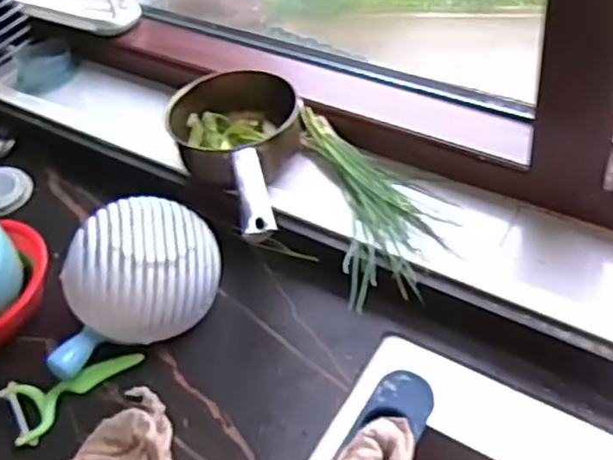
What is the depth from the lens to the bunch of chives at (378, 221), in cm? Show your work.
Edge pixels: (301, 106), (363, 307)
Real span across the line of sight: about 23.8 cm
Span in the image = sqrt((363 - 301)^2 + (307 - 106)^2) = 210 px
Focal length: about 680 px
Depth = focal length * real span / span in the image = 680 * 23.8 / 210 = 77.1 cm
